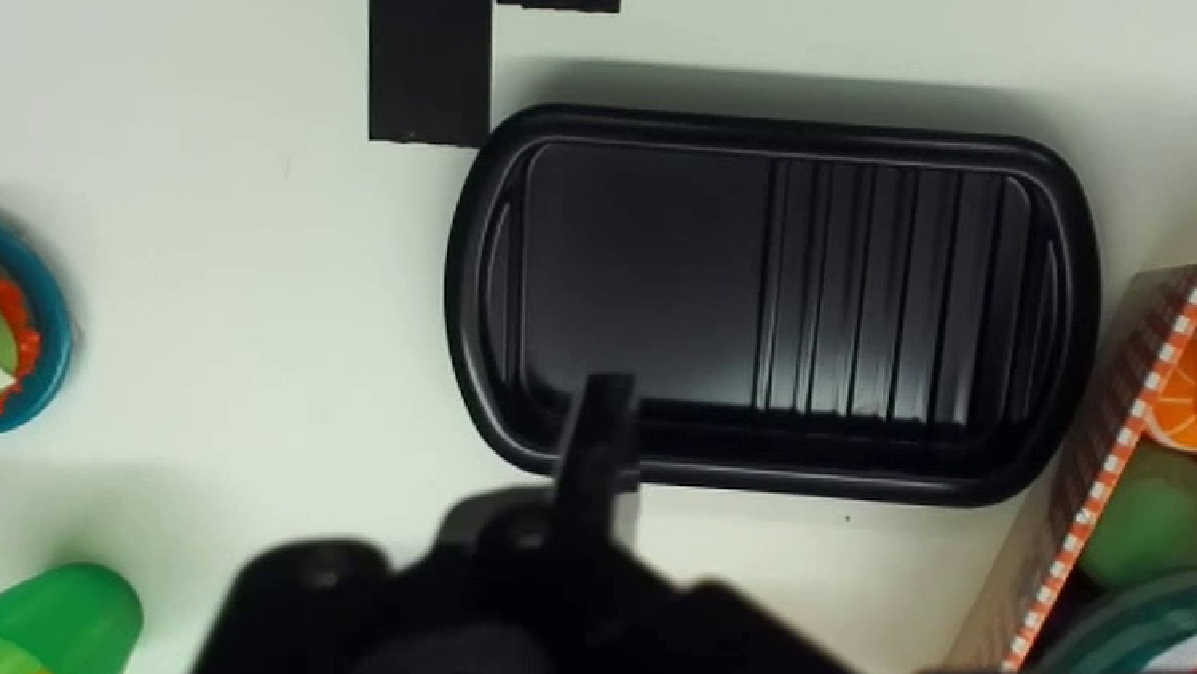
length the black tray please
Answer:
Roughly 0.260 m.
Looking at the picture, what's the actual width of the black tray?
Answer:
Roughly 0.153 m.
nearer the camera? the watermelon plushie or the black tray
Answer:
The watermelon plushie.
